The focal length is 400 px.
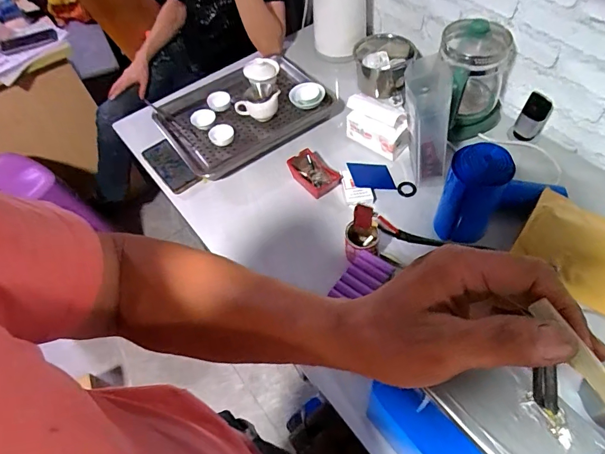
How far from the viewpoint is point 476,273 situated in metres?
0.23

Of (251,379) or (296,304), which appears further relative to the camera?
(251,379)

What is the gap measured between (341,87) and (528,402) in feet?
3.27

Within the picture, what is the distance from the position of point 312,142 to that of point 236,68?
30.9 cm

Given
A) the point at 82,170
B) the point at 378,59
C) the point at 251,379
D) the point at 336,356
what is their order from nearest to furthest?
the point at 336,356, the point at 378,59, the point at 251,379, the point at 82,170

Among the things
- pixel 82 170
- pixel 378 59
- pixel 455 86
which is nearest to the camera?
pixel 455 86

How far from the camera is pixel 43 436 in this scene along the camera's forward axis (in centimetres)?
19.7

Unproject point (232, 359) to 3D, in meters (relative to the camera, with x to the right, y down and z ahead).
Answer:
(-0.059, 0.111, 0.345)

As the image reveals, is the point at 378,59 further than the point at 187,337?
Yes

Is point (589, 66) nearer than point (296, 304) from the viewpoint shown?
No

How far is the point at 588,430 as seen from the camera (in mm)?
275

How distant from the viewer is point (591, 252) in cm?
69.9

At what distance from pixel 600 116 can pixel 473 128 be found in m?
0.24

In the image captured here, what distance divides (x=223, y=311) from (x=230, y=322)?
1.1cm

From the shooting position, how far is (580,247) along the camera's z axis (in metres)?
0.70

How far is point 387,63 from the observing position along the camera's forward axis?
1.04 meters

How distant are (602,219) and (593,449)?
2.024 ft

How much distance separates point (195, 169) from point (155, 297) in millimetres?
612

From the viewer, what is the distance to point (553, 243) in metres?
0.69

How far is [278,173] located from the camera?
0.90 meters

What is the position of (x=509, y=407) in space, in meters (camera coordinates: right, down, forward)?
(0.150, 0.131, 0.288)

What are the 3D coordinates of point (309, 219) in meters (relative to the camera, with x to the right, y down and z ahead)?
(0.015, -0.017, 0.842)

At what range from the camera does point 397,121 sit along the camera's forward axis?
2.725 feet
